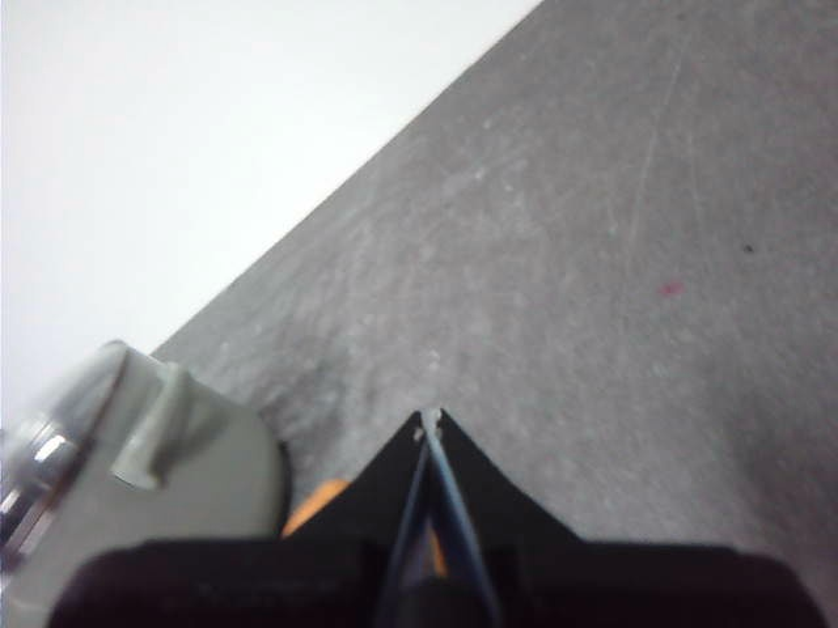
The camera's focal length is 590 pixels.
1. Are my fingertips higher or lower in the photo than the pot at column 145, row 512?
higher
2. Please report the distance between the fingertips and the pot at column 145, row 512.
about 0.244 m
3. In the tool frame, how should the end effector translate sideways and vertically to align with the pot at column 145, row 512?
left 0.148 m and down 0.137 m
